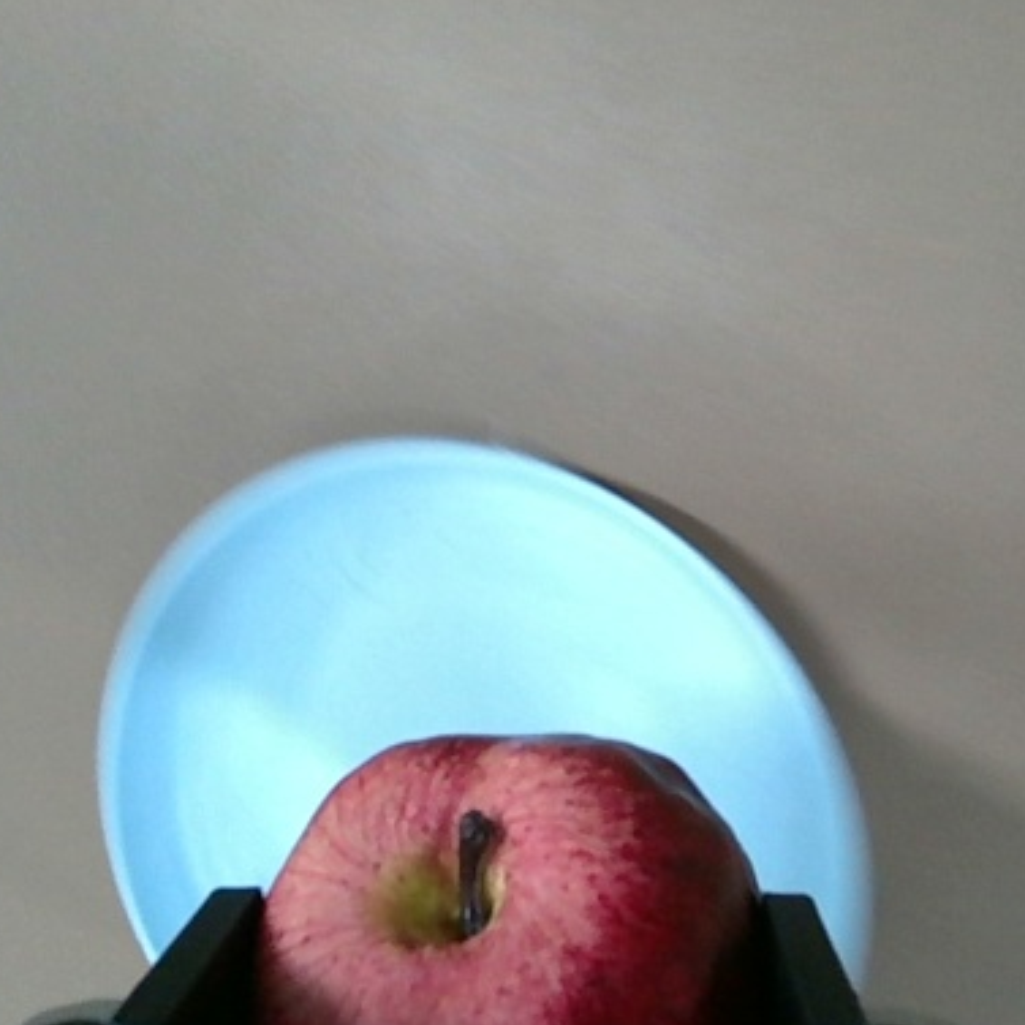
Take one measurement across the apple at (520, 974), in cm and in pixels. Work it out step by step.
Physical size ~ 6.5 cm
Opposite edges: (256, 974), (762, 974)
Size in the image = 762 - 256 = 506 px
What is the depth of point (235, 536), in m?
0.269
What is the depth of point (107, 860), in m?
0.321
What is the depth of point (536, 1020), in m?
0.117
